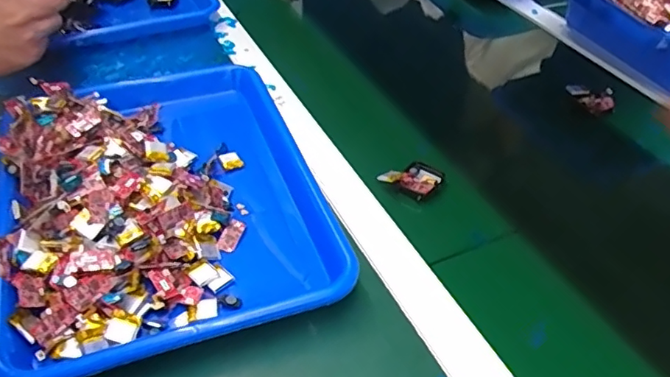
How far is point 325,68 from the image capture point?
1407 millimetres

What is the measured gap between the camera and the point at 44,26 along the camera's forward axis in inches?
21.22

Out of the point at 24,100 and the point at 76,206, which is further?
the point at 24,100

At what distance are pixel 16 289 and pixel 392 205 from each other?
11.81 inches

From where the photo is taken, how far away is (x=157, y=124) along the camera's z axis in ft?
1.876

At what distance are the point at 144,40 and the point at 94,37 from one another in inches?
2.24

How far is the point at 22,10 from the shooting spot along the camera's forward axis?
1.711ft

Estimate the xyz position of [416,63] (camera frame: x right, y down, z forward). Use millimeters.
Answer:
(210, -321, 1458)

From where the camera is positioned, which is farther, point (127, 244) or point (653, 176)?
point (653, 176)

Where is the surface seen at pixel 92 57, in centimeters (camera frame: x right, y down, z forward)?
(-29.0, -15.7, 68.8)

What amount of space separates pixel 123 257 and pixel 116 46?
37.0 cm

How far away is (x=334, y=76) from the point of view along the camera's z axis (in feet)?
4.674

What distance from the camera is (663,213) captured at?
2.313 ft

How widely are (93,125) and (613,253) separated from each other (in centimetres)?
64.2

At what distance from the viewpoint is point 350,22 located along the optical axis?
4.472 feet

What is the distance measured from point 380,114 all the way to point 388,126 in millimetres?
45

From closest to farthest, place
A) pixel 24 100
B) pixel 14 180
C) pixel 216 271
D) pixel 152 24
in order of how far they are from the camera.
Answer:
pixel 216 271 → pixel 14 180 → pixel 24 100 → pixel 152 24

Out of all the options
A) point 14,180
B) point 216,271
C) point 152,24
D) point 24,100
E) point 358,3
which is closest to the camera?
point 216,271

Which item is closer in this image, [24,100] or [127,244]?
[127,244]

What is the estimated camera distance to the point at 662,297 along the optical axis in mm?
722

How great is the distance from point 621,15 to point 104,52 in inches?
23.11

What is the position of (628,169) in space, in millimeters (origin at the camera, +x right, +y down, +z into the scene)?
(379, -24, 721)

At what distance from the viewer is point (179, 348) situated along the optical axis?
0.372 meters
